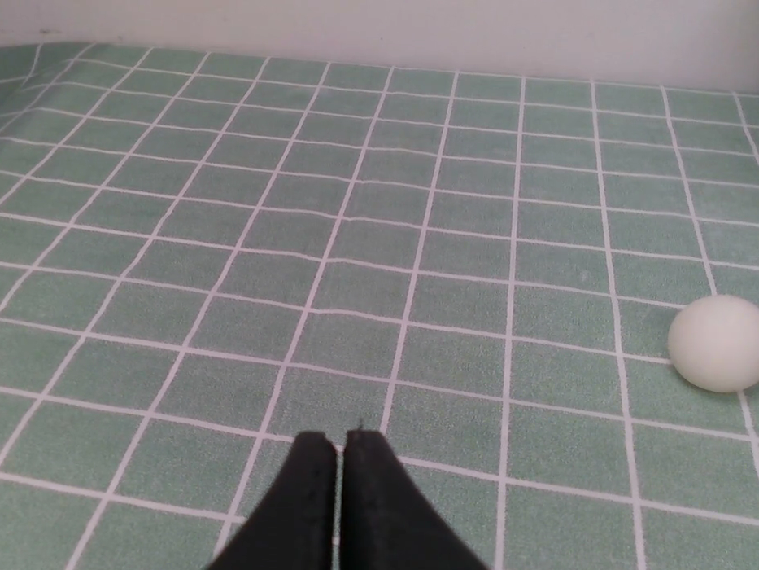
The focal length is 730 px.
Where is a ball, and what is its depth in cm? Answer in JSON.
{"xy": [721, 343], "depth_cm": 28.2}
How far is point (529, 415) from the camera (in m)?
0.288
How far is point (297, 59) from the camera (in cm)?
52.4
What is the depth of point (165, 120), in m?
0.459
